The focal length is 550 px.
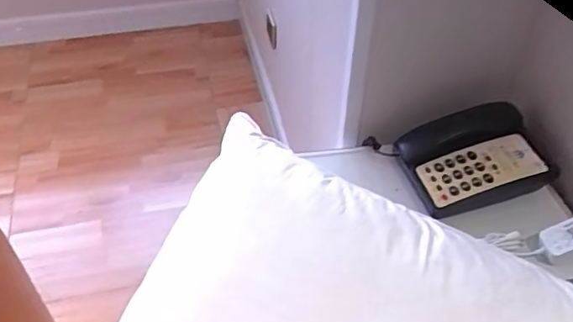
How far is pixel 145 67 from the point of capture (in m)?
2.093

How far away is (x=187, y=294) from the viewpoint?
0.620 metres

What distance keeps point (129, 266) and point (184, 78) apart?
83.8cm

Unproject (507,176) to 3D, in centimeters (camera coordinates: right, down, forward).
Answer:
(32.4, 2.2, 79.7)

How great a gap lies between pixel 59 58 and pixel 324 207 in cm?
191.0

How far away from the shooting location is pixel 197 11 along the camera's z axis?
83.07 inches

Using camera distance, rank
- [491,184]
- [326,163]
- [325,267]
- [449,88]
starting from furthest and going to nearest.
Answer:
[449,88], [326,163], [491,184], [325,267]

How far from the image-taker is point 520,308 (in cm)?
53.4

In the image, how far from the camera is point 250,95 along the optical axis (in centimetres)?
185.2

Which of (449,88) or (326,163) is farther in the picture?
(449,88)

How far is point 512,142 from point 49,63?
1.927 m

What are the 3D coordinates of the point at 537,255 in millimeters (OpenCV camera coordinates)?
(349, 131, 755)

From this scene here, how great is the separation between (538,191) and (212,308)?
54.5cm

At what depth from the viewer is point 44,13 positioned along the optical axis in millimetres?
2053

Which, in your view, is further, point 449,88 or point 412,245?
point 449,88

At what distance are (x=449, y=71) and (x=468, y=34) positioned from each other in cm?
13.6

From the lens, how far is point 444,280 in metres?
0.551

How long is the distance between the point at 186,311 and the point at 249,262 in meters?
0.087

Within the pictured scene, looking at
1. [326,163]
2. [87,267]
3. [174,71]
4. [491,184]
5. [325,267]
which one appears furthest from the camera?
[174,71]

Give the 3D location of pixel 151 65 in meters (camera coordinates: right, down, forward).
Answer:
(-0.515, -0.366, 2.087)

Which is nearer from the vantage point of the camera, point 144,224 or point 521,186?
point 521,186

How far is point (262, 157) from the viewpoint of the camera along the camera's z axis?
28.26 inches

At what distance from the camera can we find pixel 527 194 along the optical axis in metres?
0.847
